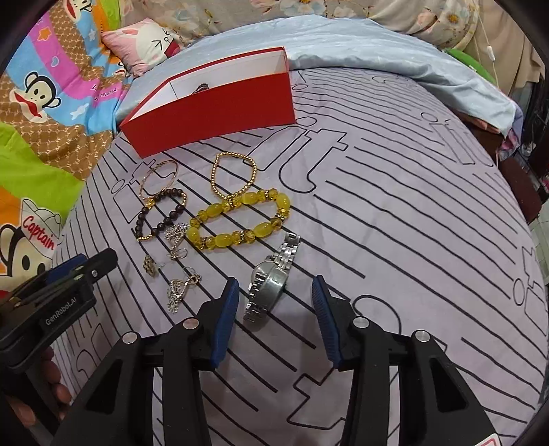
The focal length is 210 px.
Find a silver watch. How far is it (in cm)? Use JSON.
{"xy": [269, 276], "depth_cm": 13.0}
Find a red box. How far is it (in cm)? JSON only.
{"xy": [248, 95], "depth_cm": 19.0}
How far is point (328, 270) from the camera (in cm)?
13.7
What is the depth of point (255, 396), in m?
0.101
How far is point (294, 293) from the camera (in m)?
0.133
